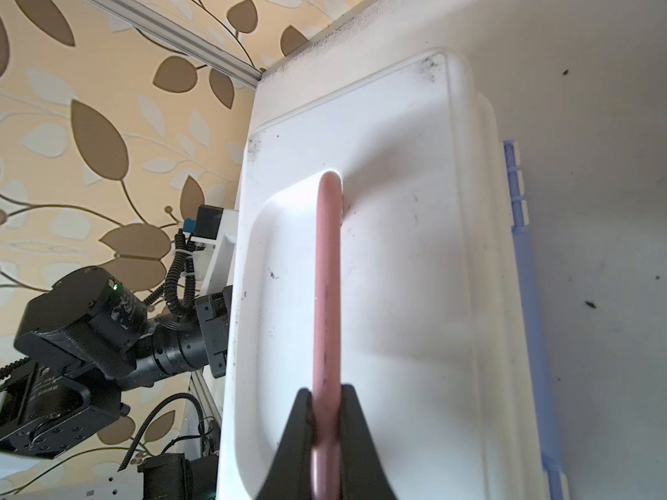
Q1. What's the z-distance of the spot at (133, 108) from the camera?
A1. Close to 0.593 m.

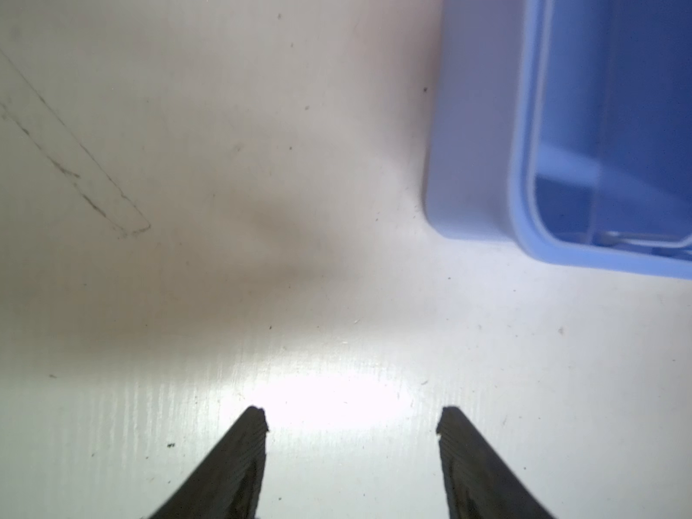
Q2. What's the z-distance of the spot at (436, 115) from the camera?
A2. Close to 0.159 m.

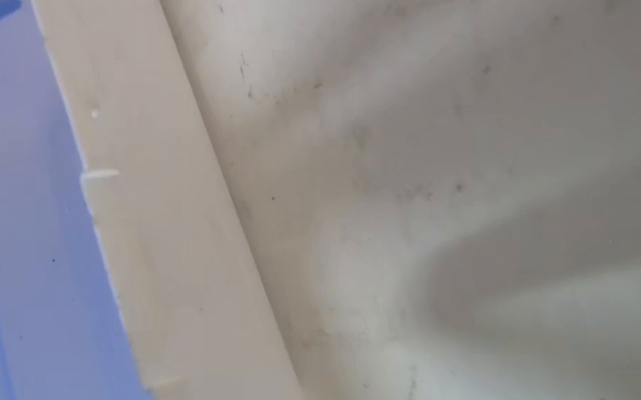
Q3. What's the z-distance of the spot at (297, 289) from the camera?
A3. Close to 0.146 m.

